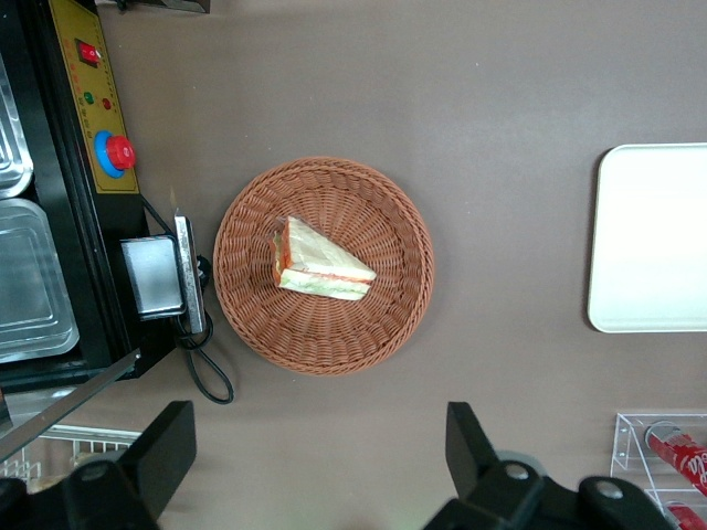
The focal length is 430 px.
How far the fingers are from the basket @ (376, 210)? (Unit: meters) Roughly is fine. Looks like 0.45 m.
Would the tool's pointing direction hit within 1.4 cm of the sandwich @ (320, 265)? no
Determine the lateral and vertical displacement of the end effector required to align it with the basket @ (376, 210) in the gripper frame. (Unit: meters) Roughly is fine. It's 0.04 m right and 0.06 m up.
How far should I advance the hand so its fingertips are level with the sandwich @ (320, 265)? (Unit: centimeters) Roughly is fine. Around 35 cm forward.
